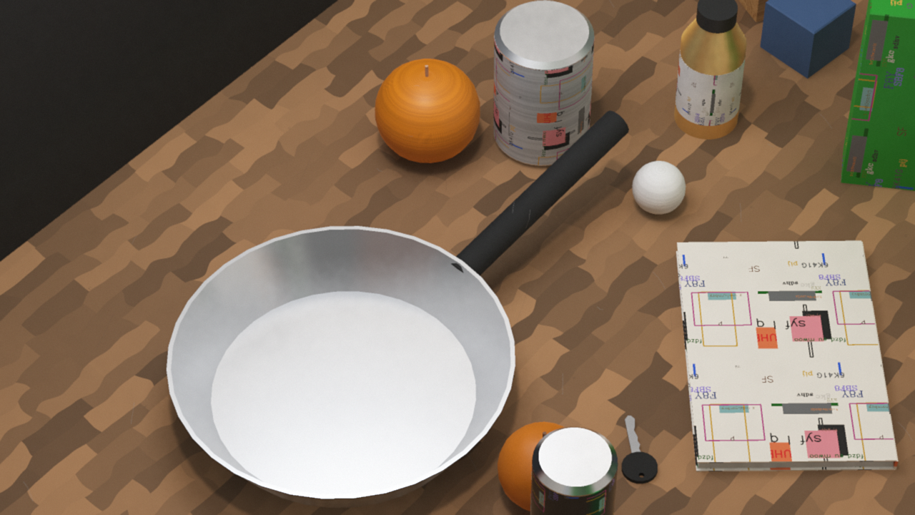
the pan at (357, 351) depth value = 1.67 m
the book at (783, 357) distance to camera = 1.66 m
measured distance the block at (807, 32) to the surface at (719, 413) = 0.36 m
the can at (542, 81) depth = 1.72 m
viewer distance to the block at (807, 32) = 1.82 m
